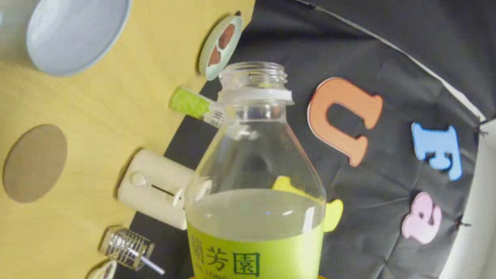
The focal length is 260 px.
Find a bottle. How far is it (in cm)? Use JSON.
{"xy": [254, 223], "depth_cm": 8.9}
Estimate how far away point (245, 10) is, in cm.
74.4
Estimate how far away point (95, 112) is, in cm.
35.2
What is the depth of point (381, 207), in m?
0.937
